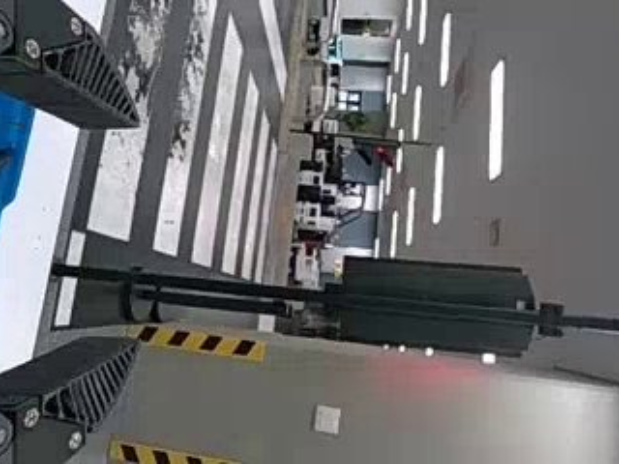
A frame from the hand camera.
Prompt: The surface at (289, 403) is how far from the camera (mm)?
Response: 2218mm.

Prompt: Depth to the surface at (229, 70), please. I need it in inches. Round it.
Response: 149in.

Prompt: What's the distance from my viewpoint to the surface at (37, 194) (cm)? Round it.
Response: 51cm.

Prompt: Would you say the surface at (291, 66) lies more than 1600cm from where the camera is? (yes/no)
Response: No.

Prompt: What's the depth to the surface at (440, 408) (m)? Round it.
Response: 2.19m.

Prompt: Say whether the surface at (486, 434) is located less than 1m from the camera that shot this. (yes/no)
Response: No.

